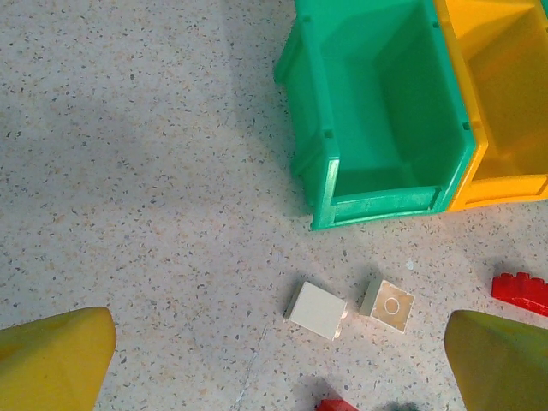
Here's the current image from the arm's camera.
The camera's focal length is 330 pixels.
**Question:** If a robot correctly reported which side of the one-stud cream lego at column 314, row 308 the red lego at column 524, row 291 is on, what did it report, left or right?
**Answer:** right

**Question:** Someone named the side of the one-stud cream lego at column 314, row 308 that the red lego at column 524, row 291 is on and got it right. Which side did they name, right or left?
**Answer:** right

